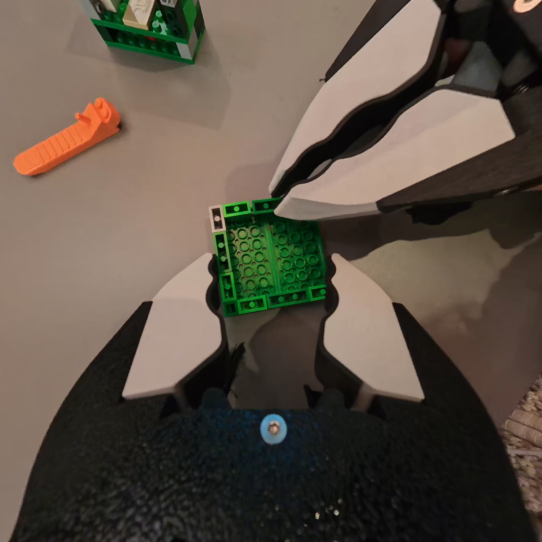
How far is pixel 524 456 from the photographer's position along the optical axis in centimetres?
11.8

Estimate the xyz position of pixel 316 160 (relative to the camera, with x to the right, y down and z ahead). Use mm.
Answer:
(23, -56, 115)

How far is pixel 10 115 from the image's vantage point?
15.6cm

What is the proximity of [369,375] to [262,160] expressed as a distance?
142mm

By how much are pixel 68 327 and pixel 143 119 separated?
145 millimetres

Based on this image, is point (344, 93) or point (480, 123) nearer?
point (480, 123)

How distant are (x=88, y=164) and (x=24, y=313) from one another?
0.10 metres

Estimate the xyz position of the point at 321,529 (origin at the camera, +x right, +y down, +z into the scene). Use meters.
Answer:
(0.008, 0.042, 0.037)

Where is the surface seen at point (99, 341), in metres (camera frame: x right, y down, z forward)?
(-0.105, 0.043, 0.139)

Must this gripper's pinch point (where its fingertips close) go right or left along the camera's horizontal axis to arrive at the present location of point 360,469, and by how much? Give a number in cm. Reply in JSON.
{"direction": "right", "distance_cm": 1.7}

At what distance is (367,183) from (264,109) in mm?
112

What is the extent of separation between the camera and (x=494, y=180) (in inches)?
2.73

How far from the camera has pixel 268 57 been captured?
164mm

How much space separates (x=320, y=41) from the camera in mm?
165

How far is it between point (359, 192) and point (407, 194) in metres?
0.02

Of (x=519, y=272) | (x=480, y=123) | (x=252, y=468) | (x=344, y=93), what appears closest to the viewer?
(x=252, y=468)

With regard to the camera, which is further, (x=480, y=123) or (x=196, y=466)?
(x=480, y=123)

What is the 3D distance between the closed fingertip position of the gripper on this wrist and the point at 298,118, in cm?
10.0

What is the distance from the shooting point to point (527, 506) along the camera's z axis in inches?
4.20

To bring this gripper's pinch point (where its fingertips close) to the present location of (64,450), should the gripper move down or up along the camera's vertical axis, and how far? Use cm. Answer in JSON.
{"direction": "down", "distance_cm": 4.8}

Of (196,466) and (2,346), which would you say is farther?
(2,346)

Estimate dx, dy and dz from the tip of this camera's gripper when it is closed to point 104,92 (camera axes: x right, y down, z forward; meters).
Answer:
(-0.117, -0.116, 0.015)

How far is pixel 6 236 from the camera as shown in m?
0.15

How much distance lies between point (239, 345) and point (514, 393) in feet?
0.55

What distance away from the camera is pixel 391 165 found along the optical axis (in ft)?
0.28

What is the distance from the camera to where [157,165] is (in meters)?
0.15

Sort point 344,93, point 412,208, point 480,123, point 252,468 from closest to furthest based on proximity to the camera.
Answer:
point 252,468
point 480,123
point 344,93
point 412,208
